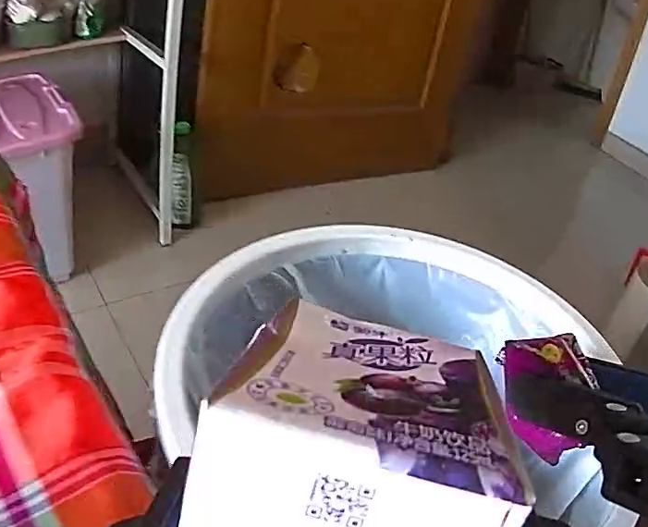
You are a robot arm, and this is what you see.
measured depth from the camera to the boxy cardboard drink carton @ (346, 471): 8.0 cm
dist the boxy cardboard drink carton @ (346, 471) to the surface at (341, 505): 0.6 cm
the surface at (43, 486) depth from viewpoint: 17.9 cm
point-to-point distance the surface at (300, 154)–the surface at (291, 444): 136.0 cm
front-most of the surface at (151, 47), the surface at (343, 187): The surface at (151, 47)
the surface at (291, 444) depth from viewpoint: 8.1 cm
